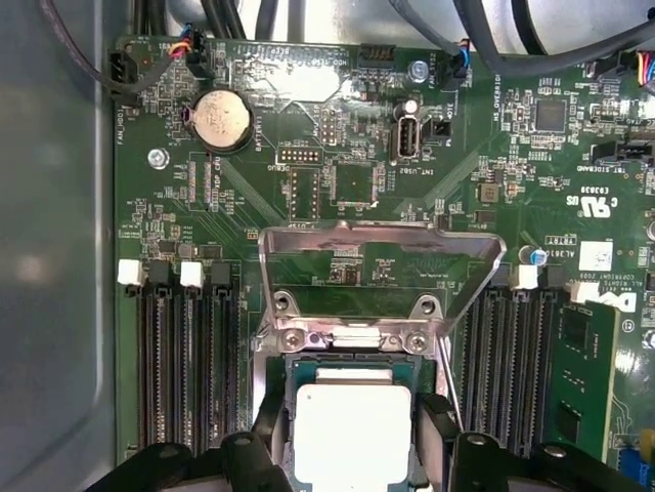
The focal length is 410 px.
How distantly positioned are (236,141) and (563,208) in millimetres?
127

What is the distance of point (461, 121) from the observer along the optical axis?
0.153 meters

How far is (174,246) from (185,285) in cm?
2.0

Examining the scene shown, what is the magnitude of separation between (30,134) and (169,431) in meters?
0.112

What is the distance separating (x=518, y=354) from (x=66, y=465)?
0.537 ft

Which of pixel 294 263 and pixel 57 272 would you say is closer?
pixel 57 272

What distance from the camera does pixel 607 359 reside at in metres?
0.129

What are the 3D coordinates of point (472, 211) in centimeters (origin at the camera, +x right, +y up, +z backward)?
(5.6, 1.5, -15.5)

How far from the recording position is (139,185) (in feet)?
0.489

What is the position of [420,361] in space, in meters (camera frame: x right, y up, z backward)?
(0.036, -0.042, -0.155)

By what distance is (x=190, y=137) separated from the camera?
14.8 cm

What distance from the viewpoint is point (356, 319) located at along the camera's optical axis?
0.155m

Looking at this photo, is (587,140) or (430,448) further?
(587,140)

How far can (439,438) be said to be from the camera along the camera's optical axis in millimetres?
113

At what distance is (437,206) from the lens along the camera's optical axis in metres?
0.155

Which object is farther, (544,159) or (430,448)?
(544,159)

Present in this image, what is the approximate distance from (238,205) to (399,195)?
0.060m

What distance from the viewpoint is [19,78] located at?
0.103m

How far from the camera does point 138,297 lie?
0.473ft

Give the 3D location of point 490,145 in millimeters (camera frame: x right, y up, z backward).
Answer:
(63, 41, -154)

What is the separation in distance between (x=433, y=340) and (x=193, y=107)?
123 millimetres
